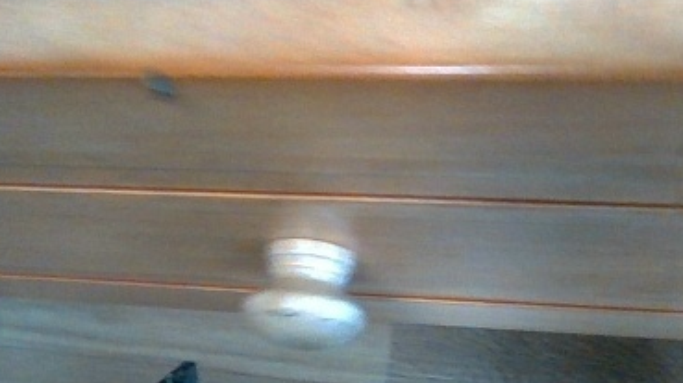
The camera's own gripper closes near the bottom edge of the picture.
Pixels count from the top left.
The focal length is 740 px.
- Are the gripper fingertips closer than 0.037 m to the knob at (x=308, y=291)?
- No
